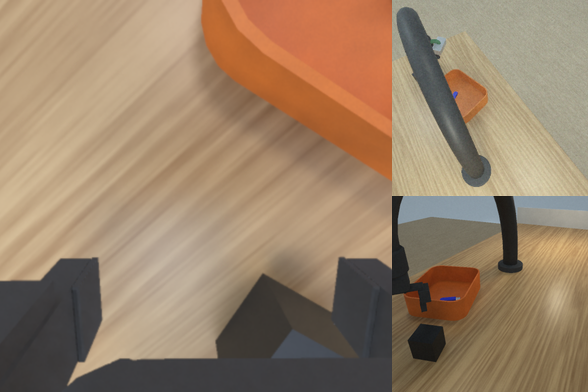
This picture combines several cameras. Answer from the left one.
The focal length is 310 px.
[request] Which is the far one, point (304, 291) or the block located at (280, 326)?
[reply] point (304, 291)
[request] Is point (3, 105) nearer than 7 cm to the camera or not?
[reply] nope
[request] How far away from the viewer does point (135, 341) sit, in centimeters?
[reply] 16.6 cm
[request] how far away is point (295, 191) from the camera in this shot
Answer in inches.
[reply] 6.0 in
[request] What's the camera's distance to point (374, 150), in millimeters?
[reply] 118 mm
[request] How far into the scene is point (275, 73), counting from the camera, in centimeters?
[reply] 9.9 cm
